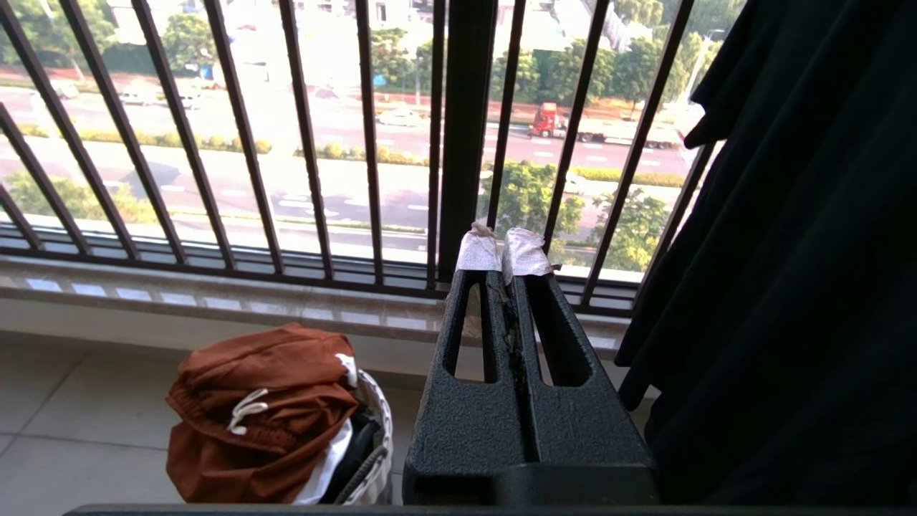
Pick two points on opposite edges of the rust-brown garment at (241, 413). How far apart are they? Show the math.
True size ~ 27.1 cm
Endpoints: (178, 413), (352, 413)
Size in pixels = 352 - 178 = 174 px
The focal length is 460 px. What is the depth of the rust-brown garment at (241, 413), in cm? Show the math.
Distance from the camera = focal length * true size / size in pixels = 460 * 27.1 / 174 = 71.6 cm
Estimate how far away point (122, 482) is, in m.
1.081
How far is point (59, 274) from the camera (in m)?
1.183
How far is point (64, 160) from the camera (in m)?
1.012
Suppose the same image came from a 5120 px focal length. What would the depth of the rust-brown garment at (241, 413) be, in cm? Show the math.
Distance from the camera = focal length * true size / size in pixels = 5120 * 27.1 / 174 = 797.4 cm
